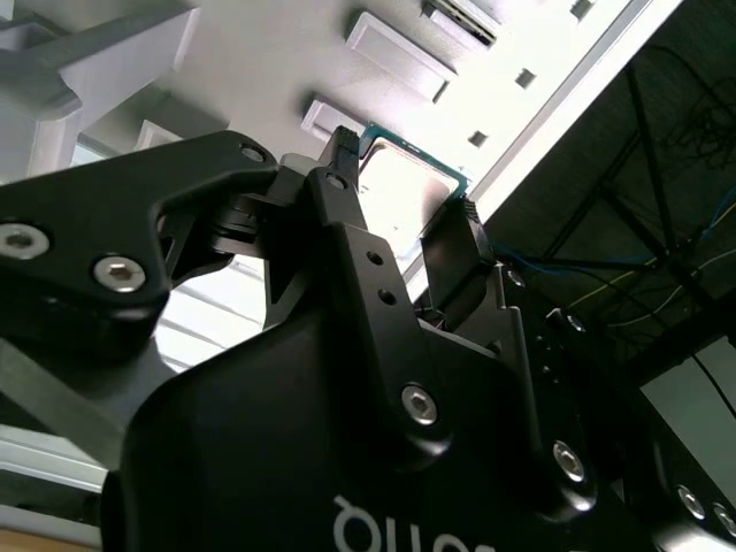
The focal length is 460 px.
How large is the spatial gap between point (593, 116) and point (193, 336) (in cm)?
109.2

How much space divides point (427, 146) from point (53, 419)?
23.2cm

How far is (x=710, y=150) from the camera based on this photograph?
1145 millimetres

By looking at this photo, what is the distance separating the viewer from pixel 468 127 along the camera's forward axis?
0.262 metres

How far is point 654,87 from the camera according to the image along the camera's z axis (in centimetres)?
105.7

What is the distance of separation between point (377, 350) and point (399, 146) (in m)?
0.086

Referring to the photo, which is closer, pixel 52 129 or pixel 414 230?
pixel 52 129

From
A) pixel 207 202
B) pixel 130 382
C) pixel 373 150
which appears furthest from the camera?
pixel 373 150

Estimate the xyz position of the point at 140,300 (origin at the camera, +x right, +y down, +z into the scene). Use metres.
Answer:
(-0.031, 0.004, 0.063)

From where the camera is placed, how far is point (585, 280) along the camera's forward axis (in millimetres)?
1354

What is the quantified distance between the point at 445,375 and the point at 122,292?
57 millimetres

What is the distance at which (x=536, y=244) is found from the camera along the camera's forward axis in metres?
1.304

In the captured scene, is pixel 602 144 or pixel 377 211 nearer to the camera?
pixel 377 211

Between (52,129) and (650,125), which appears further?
(650,125)

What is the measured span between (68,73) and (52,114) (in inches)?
0.84

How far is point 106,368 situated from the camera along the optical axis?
0.065 meters

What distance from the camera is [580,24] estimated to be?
0.230 meters

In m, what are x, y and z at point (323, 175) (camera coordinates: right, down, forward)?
(-0.010, -0.024, 0.113)

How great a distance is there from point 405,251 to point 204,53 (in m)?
0.155

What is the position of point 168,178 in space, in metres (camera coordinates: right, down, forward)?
(-0.038, -0.018, 0.087)

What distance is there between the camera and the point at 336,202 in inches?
4.15

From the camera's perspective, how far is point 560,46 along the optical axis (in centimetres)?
23.6

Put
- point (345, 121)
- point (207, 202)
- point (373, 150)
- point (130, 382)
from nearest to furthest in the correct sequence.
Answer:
point (130, 382), point (207, 202), point (373, 150), point (345, 121)
